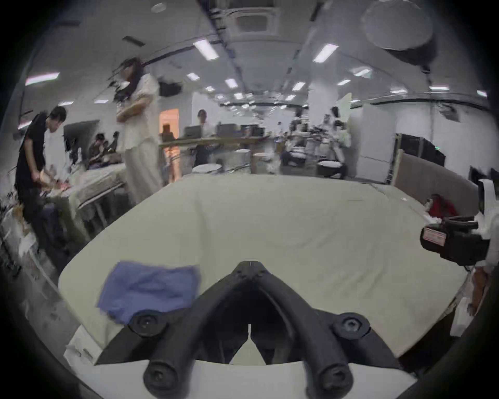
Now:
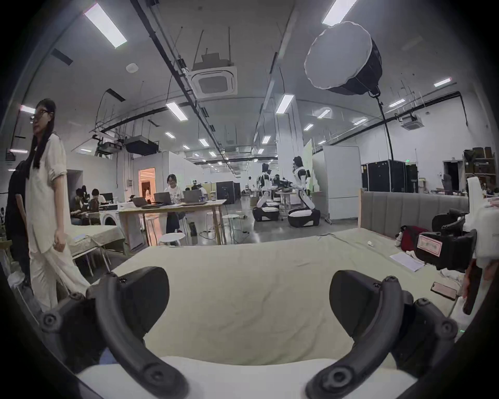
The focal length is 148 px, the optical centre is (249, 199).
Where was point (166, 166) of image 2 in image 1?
[189, 106]
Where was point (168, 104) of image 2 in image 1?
[195, 43]
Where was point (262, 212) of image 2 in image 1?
[290, 157]
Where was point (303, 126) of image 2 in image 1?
[339, 80]
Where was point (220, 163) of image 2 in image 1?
[244, 106]
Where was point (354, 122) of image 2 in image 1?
[392, 90]
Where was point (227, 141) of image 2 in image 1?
[254, 85]
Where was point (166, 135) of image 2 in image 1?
[189, 77]
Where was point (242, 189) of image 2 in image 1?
[265, 135]
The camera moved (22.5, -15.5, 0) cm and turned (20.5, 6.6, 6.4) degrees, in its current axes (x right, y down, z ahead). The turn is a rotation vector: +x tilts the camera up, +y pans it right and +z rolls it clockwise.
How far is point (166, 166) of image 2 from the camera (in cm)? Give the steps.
Match in image 1: (189, 106)
Lens distortion: too large to triangulate
Depth by eye ≈ 606.5 cm
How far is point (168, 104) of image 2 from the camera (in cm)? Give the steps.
Match in image 1: (195, 43)
Lens distortion: too large to triangulate
Depth by eye ≈ 305.9 cm
